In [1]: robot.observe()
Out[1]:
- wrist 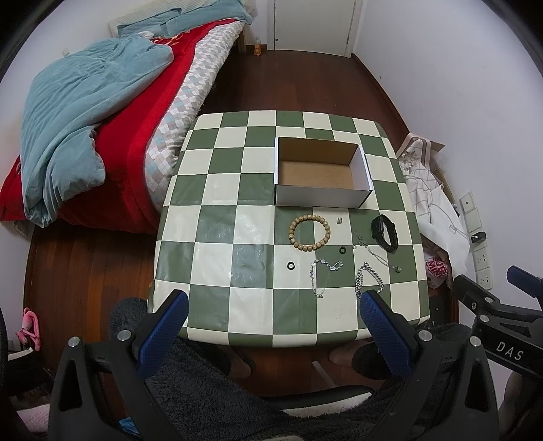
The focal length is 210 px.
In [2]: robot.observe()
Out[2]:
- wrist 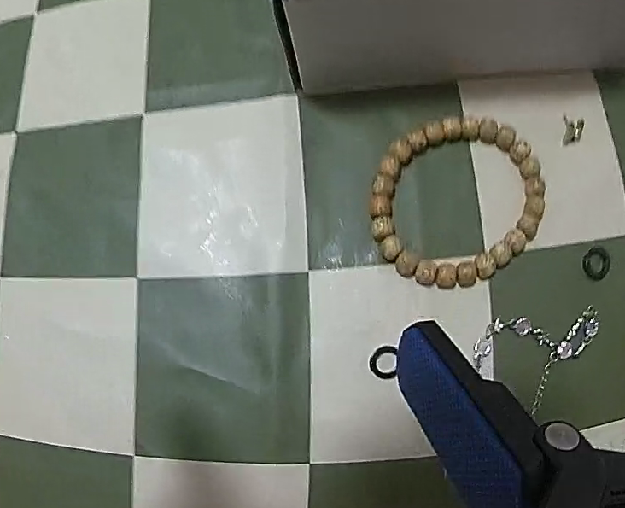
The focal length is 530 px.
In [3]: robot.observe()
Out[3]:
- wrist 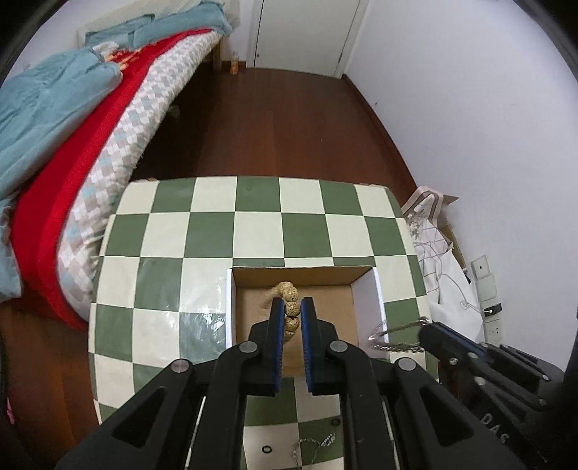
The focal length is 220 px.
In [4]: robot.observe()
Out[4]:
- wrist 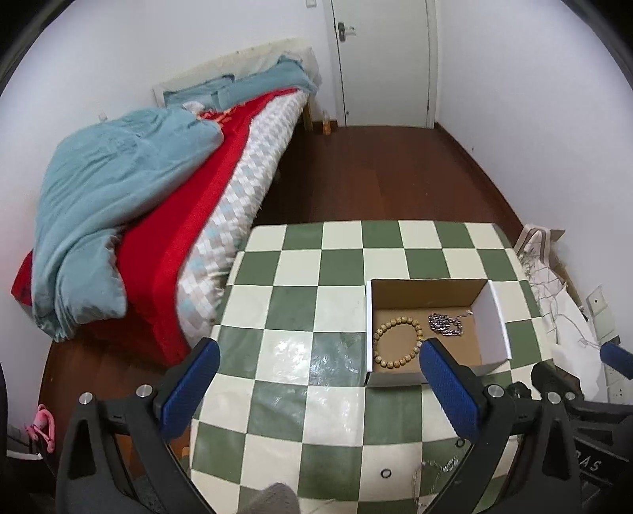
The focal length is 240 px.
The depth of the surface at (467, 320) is 31.5 centimetres.
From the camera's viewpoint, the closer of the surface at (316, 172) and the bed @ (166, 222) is the bed @ (166, 222).
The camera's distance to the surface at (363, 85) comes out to 164.9 centimetres.
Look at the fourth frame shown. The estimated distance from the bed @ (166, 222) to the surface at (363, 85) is 203.2 centimetres.
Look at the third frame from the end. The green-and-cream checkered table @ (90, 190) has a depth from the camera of 22.9 centimetres.
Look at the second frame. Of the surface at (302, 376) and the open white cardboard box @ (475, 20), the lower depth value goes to the open white cardboard box @ (475, 20).
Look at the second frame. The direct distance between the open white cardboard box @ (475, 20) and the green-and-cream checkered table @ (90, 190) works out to 18.6 centimetres.
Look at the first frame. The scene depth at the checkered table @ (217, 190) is 42.0 centimetres.
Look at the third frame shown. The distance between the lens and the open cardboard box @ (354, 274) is 28.5 centimetres.
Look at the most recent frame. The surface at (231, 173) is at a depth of 63.2 centimetres.
